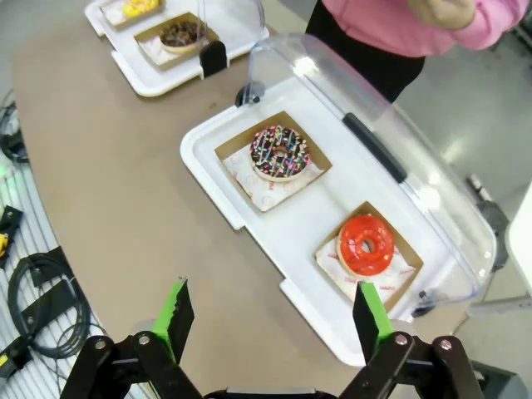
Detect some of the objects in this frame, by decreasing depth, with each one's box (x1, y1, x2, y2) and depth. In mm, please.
1. clear plastic lid: [203, 0, 266, 58], 599 mm
2. white plastic tray: [85, 0, 269, 97], 589 mm
3. chocolate sprinkle donut: [160, 22, 201, 47], 542 mm
4. brown cardboard box: [134, 12, 219, 70], 540 mm
5. coiled black cable: [7, 254, 91, 359], 489 mm
6. brown cardboard box: [215, 111, 332, 198], 483 mm
7. chocolate donut: [250, 126, 310, 182], 469 mm
8. white plastic tray: [180, 78, 455, 366], 454 mm
9. red frosted donut: [337, 214, 395, 277], 447 mm
10. brown cardboard box: [314, 201, 423, 312], 440 mm
11. clear plastic lid: [243, 34, 496, 306], 299 mm

